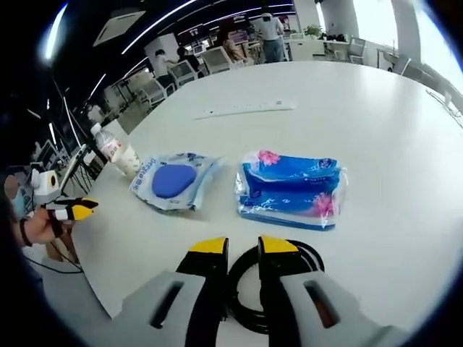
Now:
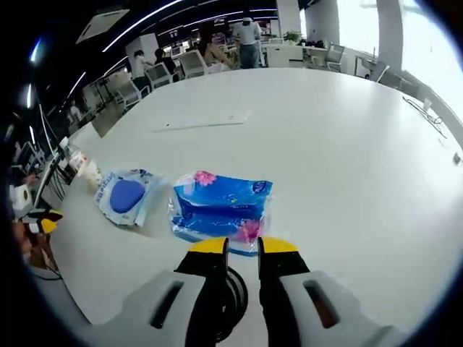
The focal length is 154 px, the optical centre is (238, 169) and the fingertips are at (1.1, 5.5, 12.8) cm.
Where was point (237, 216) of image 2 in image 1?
[311, 191]
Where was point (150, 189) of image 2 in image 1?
[207, 170]
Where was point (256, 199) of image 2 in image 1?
[332, 171]
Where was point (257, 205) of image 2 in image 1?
[333, 177]
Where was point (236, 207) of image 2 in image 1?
[313, 179]
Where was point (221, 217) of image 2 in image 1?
[293, 193]
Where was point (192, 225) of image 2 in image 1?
[266, 203]
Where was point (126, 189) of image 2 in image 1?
[172, 174]
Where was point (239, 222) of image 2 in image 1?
[313, 197]
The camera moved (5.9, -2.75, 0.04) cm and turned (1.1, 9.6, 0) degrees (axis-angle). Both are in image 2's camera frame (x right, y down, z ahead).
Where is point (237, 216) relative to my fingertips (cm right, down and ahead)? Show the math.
Same point in image 1: (311, 191)
Lens distortion: too large to triangulate
Depth ≈ 17.8 cm
Right of the camera ≈ -0.1 cm
Down from the camera ≈ 5.6 cm
Offset = (right, down, depth) − fingertips = (-0.1, 5.6, 17.8) − (1.1, 5.5, 12.8) = (-1.2, 0.1, 5.0) cm
If I closed now, would that point be between the fingertips? no
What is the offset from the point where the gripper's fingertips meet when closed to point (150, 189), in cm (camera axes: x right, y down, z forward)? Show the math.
Same point in image 1: (207, 170)
Lens distortion: too large to triangulate
Depth ≈ 22.7 cm
Right of the camera ≈ -14.7 cm
Down from the camera ≈ 3.3 cm
Offset = (right, down, depth) − fingertips = (-14.7, 3.3, 22.7) − (1.1, 5.5, 12.8) = (-15.8, -2.2, 9.9) cm
If I closed now, would that point be between the fingertips? no
